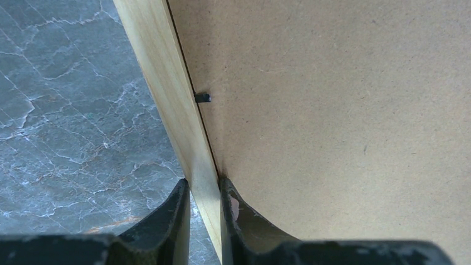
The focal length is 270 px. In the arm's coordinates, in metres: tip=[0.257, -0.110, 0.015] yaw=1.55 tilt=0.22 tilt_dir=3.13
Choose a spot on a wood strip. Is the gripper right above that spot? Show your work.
Wood strip: pixel (144, 14)
Spot straight below the gripper: (205, 175)
Offset right in the picture ≈ -0.020 m
Offset up in the picture ≈ 0.087 m
Picture right, in the arm's axes = (cos(yaw), sin(yaw)) = (cos(1.55), sin(1.55)) = (0.021, 1.000)
Picture up, in the arm's axes = (-sin(yaw), cos(yaw)) = (-1.000, 0.021)
Move = offset right * picture right + offset up * picture up = -0.020 * (0.021, 1.000) + 0.087 * (-1.000, 0.021) = (-0.087, -0.018) m
Goal = tip + move = (0.257, -0.110) + (-0.087, -0.018) = (0.170, -0.128) m
Length of the move = sqrt((-0.087)^2 + (-0.018)^2) = 0.089 m
Lined up (within 0.02 m)? 0.089 >= 0.02, so no
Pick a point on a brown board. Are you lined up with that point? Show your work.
Brown board: pixel (335, 78)
Spot straight below the gripper: (205, 175)
Offset right in the picture ≈ 0.057 m
Offset up in the picture ≈ 0.059 m
Picture right, in the arm's axes = (cos(yaw), sin(yaw)) = (cos(1.55), sin(1.55)) = (0.021, 1.000)
Picture up, in the arm's axes = (-sin(yaw), cos(yaw)) = (-1.000, 0.021)
Move = offset right * picture right + offset up * picture up = 0.057 * (0.021, 1.000) + 0.059 * (-1.000, 0.021) = (-0.058, 0.058) m
Goal = tip + move = (0.257, -0.110) + (-0.058, 0.058) = (0.199, -0.052) m
Length of the move = sqrt((-0.058)^2 + 0.058^2) = 0.082 m
Lined up (within 0.02 m)? 0.082 >= 0.02, so no
